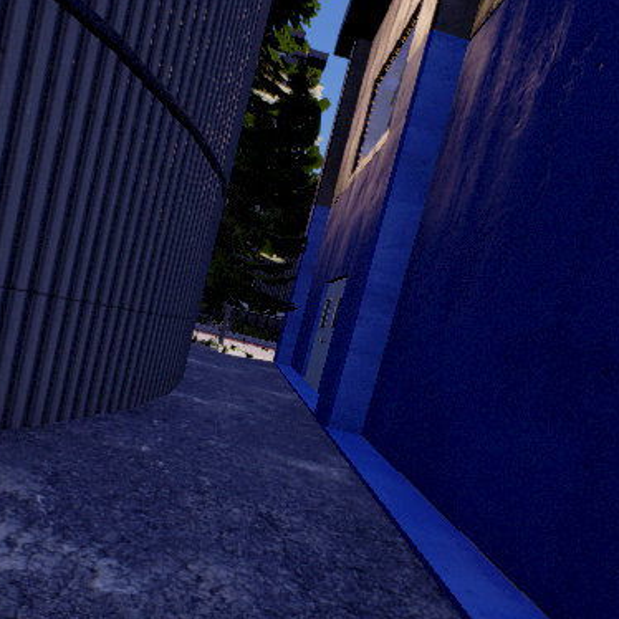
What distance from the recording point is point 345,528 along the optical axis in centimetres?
330

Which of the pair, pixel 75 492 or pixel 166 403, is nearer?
pixel 75 492

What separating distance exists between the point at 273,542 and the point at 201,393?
4.64 meters

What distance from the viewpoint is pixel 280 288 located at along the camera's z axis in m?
24.1

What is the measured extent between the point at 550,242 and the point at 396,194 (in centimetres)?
337

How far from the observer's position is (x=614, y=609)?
2294mm

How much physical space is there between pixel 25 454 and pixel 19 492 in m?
0.63

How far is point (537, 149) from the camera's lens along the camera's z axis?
4.43 m

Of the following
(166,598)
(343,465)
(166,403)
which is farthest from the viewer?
(166,403)

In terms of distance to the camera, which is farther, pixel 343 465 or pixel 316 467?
pixel 343 465

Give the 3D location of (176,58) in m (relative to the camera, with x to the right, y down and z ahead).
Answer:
(-1.15, -2.07, 4.71)

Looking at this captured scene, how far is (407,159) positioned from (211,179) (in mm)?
2477

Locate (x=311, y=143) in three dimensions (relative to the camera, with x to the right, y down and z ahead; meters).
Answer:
(-0.05, -9.32, 32.27)

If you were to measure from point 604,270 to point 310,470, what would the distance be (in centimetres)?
268

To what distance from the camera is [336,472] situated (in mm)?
4731

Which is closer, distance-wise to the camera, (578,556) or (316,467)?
(578,556)

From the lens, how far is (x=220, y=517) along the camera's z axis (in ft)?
9.61

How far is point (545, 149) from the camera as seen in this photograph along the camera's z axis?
4300mm

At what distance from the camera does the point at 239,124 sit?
25.1ft

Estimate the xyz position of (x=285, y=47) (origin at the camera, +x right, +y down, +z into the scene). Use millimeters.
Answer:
(-820, -7556, 16778)

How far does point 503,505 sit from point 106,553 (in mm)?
2435

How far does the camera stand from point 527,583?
289 centimetres

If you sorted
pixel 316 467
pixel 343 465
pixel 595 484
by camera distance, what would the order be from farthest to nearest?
pixel 343 465, pixel 316 467, pixel 595 484
